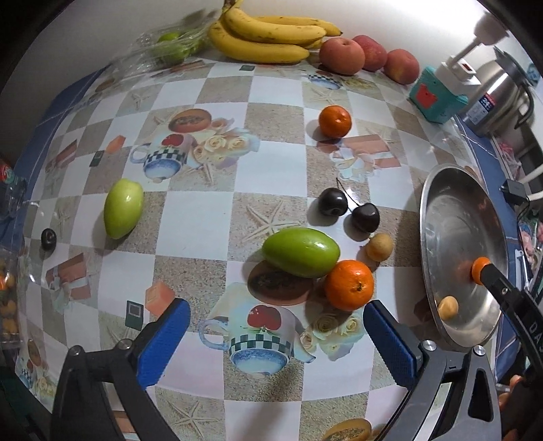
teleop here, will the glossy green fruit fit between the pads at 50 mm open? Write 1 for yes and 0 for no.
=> 1
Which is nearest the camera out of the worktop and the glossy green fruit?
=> glossy green fruit
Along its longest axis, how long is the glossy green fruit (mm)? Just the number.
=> 52
